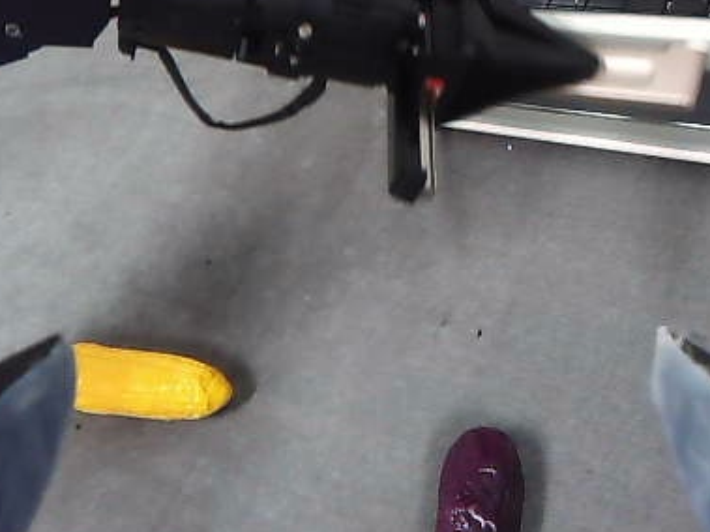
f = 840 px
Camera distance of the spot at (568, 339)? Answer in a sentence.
The depth of the spot at (568, 339) is 49.4 cm.
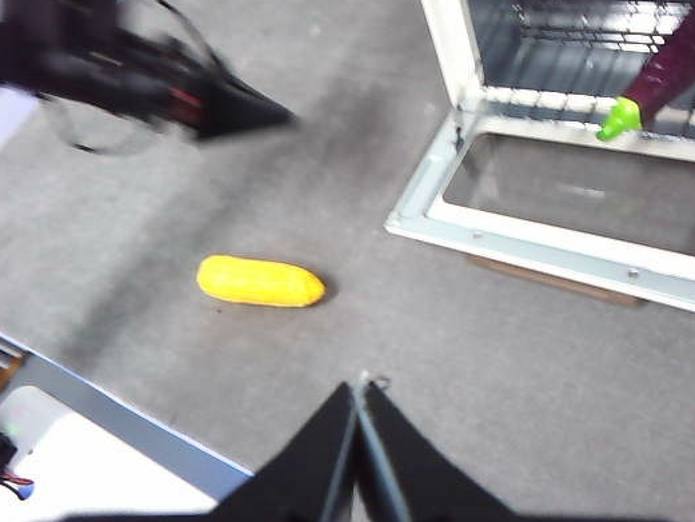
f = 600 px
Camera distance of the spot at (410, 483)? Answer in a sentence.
The depth of the spot at (410, 483) is 8.6 cm.
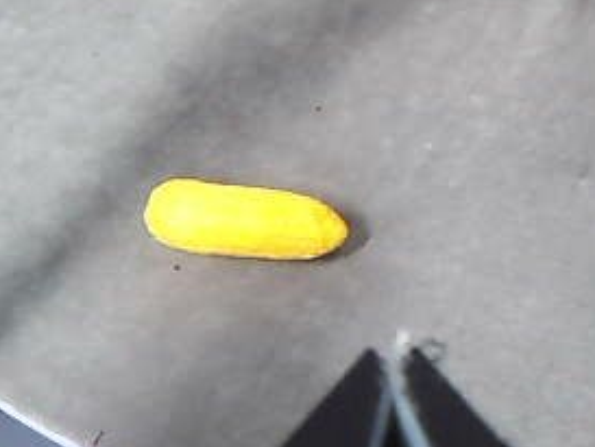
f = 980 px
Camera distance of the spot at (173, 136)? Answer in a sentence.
The depth of the spot at (173, 136) is 68.3 cm.
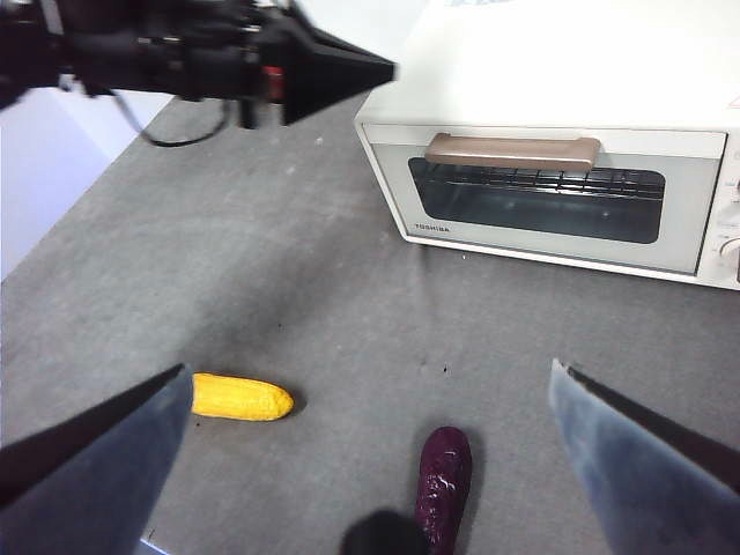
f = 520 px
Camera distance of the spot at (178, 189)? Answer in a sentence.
The depth of the spot at (178, 189) is 84.4 cm.
